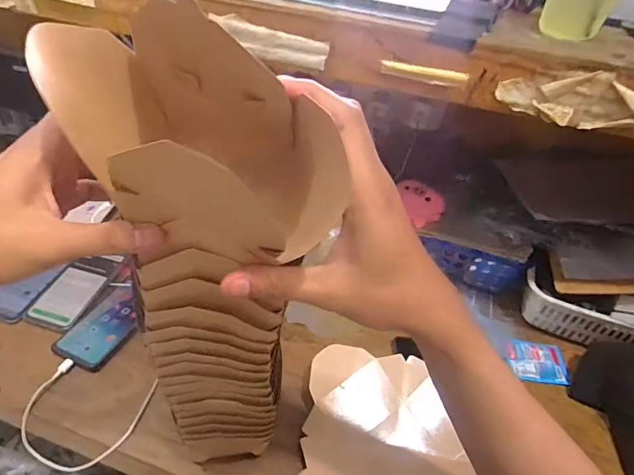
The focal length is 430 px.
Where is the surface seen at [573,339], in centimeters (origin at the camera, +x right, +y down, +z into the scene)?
(38.7, 16.1, 67.5)

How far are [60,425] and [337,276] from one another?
460mm

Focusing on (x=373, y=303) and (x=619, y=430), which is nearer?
(x=373, y=303)

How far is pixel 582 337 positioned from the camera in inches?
26.19

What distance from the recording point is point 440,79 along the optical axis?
1.632 ft

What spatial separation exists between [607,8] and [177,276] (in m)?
0.506

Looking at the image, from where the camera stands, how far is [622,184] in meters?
0.622

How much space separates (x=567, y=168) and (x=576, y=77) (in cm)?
27.4

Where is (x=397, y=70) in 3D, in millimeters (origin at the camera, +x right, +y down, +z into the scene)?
(86, -179, 511)

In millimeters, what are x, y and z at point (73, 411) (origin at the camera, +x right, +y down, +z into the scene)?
(-299, 214, 489)

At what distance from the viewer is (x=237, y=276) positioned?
0.237 meters

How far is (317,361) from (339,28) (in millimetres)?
390

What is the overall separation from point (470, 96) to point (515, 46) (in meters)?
0.057

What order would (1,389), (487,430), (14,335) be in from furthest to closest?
(14,335) > (1,389) > (487,430)

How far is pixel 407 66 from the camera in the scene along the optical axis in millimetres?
505

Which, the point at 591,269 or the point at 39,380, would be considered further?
the point at 591,269

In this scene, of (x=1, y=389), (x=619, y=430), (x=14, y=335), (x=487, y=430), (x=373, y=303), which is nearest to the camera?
(x=373, y=303)

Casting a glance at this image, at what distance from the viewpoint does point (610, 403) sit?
0.666 meters

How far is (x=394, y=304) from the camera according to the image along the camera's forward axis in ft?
0.836

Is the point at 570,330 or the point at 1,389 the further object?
the point at 570,330

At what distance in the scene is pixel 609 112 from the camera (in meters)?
0.463

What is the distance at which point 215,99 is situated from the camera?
27.8 cm

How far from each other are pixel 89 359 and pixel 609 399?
763 mm
